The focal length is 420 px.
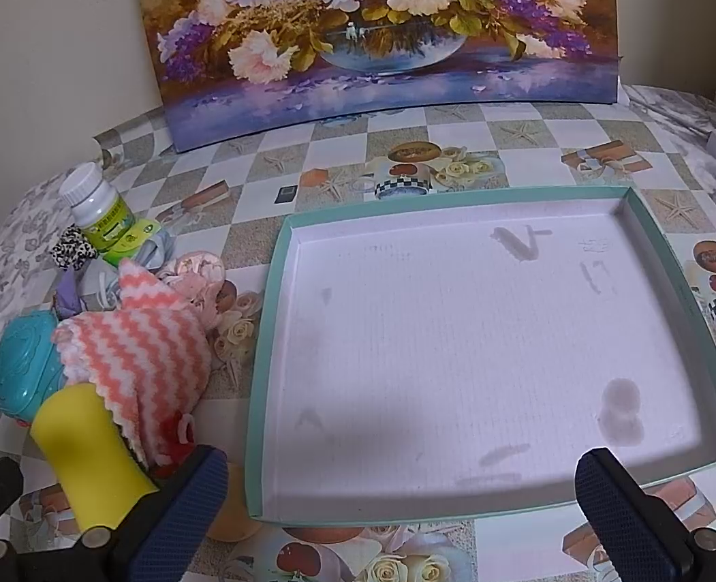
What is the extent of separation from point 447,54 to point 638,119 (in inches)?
9.67

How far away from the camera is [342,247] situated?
0.338 meters

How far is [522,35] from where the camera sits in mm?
399

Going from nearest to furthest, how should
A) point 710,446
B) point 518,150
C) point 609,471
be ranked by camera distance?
point 609,471 → point 710,446 → point 518,150

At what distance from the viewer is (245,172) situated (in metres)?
0.453

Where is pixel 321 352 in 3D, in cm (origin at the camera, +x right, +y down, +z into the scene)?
(-2.5, 4.2, 28.2)

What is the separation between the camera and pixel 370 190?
15.10 inches

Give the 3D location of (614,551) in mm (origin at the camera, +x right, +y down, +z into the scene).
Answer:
(56, 57, 66)

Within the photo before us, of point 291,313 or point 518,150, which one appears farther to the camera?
point 518,150

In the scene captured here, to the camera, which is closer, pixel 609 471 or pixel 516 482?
pixel 609 471

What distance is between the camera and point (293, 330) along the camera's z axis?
29.9 centimetres

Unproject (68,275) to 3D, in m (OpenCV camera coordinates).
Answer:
(-0.304, -0.023, 0.361)

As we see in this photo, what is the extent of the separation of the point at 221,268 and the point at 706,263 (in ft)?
1.347

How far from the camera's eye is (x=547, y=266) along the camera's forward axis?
28.9 cm

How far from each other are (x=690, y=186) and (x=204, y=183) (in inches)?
21.09

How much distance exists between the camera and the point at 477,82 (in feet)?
1.453

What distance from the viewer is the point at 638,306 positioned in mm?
252

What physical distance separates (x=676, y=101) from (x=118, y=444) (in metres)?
0.735

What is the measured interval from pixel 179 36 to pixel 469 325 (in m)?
0.496

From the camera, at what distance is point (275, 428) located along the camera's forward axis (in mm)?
253

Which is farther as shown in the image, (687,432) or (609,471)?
(687,432)

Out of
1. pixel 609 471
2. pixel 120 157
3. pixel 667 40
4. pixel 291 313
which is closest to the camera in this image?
pixel 609 471

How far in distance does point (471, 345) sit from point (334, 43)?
15.24 inches
